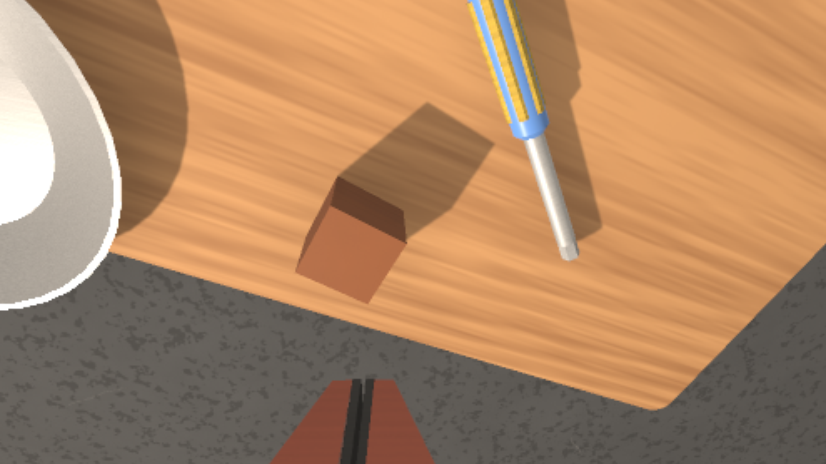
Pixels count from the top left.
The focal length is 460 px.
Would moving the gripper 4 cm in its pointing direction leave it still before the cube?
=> yes
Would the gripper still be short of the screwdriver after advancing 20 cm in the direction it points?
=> no
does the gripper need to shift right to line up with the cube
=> no
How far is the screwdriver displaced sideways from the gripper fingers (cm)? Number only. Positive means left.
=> -5.5
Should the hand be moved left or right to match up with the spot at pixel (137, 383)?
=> left
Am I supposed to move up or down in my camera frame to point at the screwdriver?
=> up
